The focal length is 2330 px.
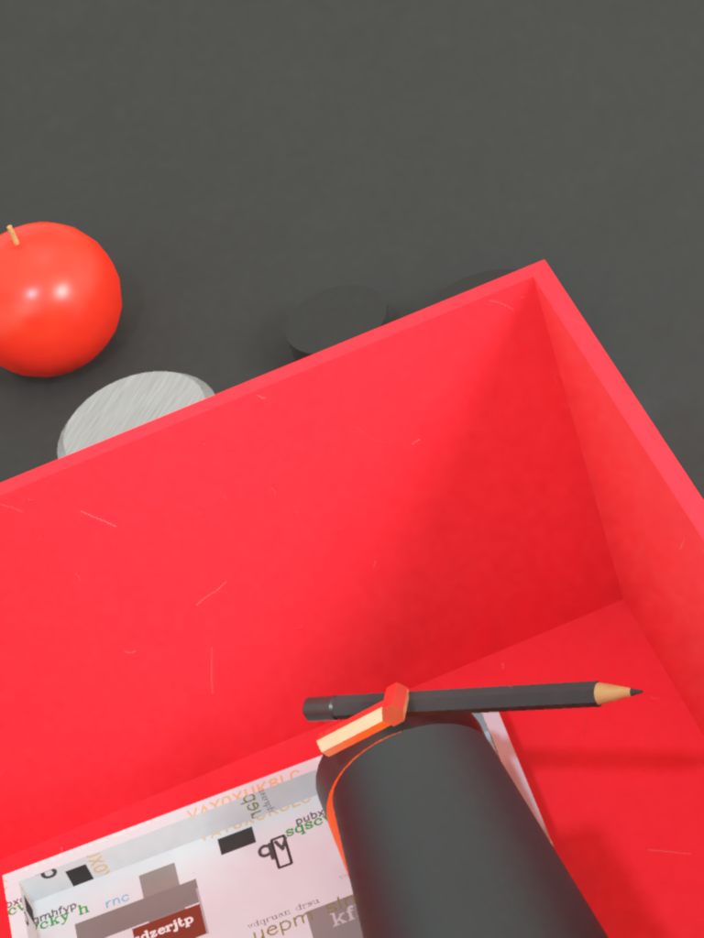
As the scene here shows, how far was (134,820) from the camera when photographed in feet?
3.000

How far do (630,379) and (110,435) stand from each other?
25.3 cm

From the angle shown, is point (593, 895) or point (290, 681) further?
point (290, 681)

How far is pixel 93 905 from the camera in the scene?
0.884 metres

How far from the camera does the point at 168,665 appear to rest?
2.896 ft

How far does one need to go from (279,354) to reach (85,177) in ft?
0.729

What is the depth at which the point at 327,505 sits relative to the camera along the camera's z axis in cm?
85.8

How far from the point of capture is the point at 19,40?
55.40 inches

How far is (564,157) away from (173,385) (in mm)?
333

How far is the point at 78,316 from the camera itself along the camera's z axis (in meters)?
1.106

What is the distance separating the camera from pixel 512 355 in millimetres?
841

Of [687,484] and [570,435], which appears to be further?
[570,435]

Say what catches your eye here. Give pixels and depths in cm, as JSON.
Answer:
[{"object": "hex key", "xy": [366, 722], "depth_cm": 80.2}]

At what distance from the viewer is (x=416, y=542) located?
881mm

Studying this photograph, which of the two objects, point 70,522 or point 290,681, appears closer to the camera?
point 70,522

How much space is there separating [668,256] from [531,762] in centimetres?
30.5

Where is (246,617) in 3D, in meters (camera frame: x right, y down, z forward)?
(-0.040, 0.056, 0.879)

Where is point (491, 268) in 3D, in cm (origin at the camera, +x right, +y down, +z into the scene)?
(6.7, -9.6, 111.6)
